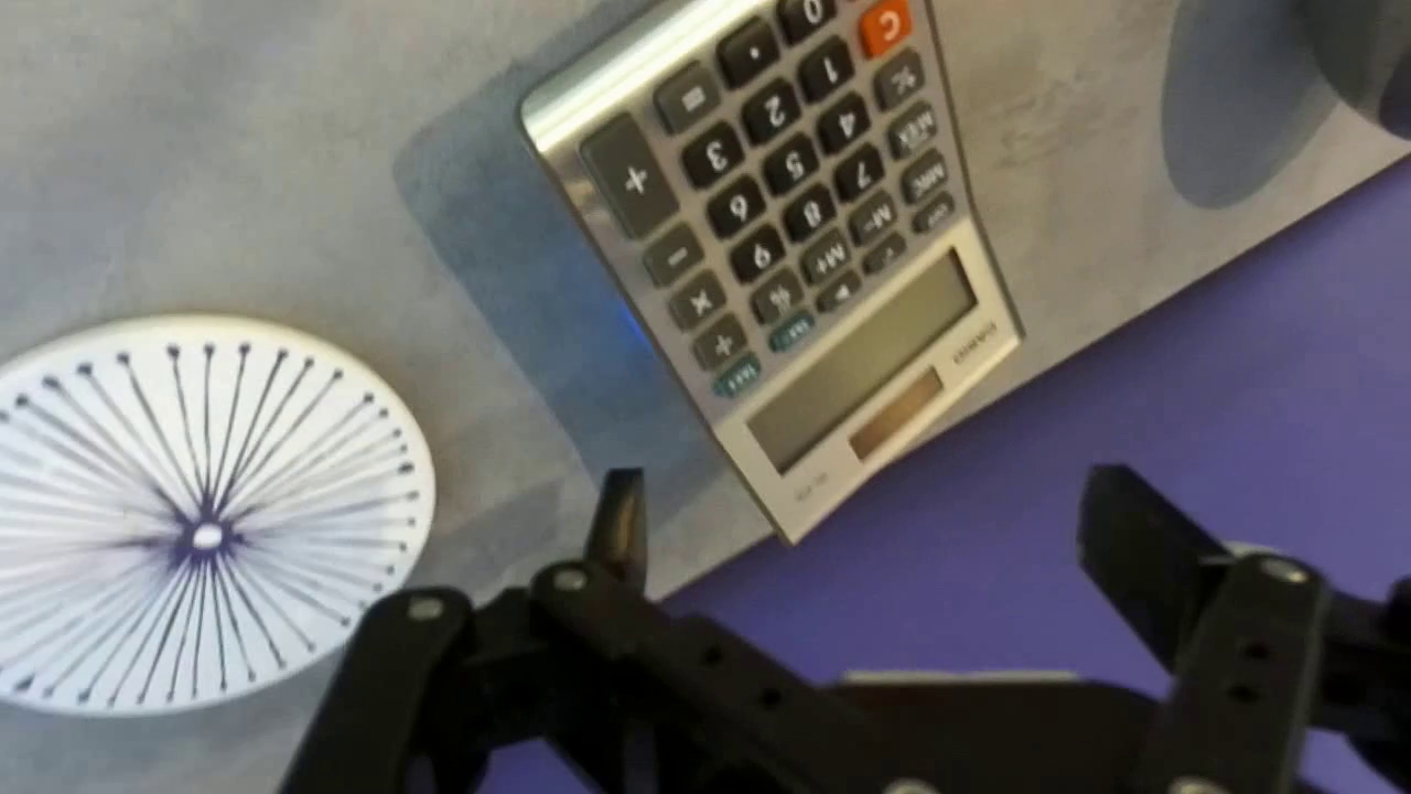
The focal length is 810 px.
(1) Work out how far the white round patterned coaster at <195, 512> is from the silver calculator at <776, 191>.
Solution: Roughly 6 inches.
